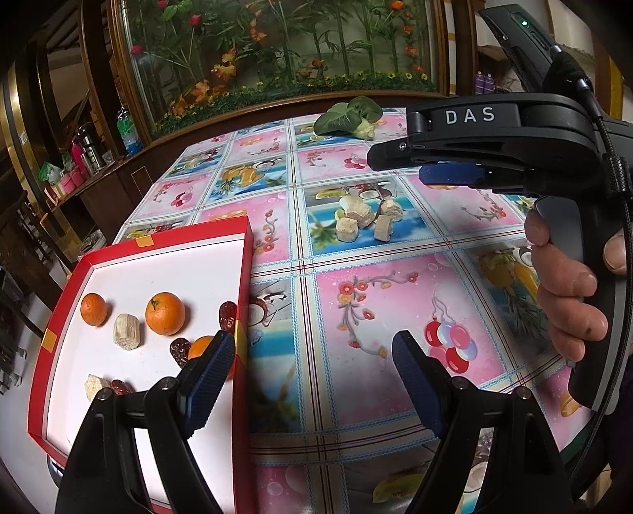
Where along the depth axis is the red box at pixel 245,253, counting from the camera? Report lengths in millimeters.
199 mm.
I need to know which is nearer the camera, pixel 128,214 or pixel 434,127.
Pixel 434,127.
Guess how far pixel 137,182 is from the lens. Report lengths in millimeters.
1065 mm.
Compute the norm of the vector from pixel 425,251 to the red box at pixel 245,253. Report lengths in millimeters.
158 mm.
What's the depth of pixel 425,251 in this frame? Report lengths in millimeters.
205 mm.
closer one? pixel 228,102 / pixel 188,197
Pixel 188,197.
